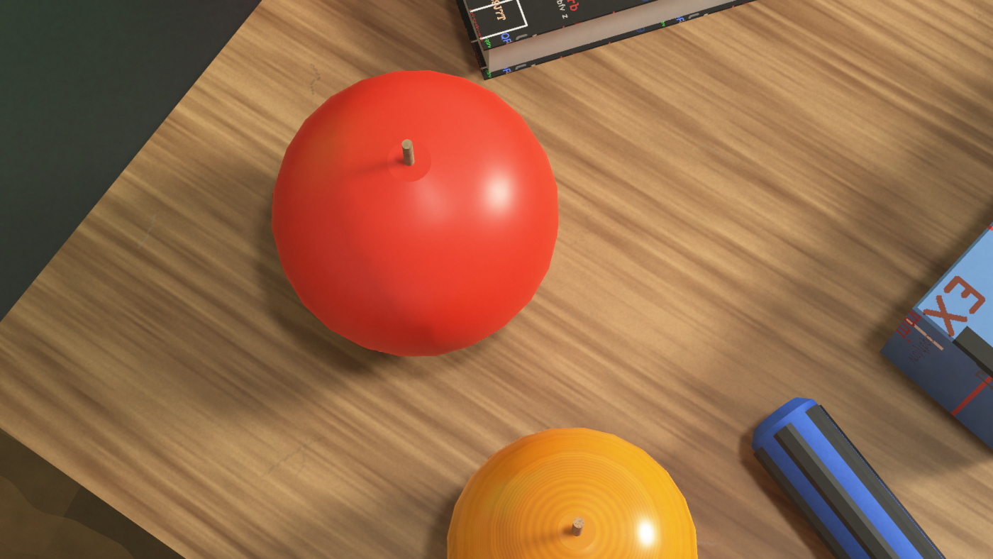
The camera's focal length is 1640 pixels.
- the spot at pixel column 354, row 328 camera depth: 41.1 cm
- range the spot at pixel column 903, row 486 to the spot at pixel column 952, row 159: 9.8 cm
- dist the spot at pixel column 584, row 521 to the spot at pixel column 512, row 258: 7.1 cm
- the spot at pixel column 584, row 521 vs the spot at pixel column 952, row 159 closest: the spot at pixel column 584, row 521
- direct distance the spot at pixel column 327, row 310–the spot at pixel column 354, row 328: 0.8 cm
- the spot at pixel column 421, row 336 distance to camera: 40.9 cm
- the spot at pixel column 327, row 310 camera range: 41.0 cm
